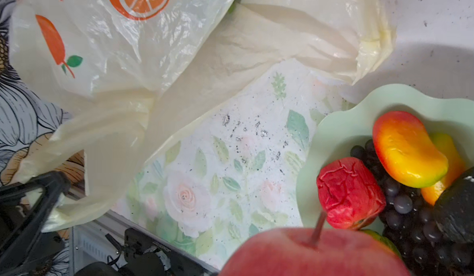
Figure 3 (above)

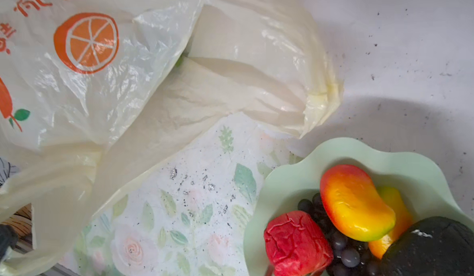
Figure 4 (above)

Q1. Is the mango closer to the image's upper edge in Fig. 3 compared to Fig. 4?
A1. yes

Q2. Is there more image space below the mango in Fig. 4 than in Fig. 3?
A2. no

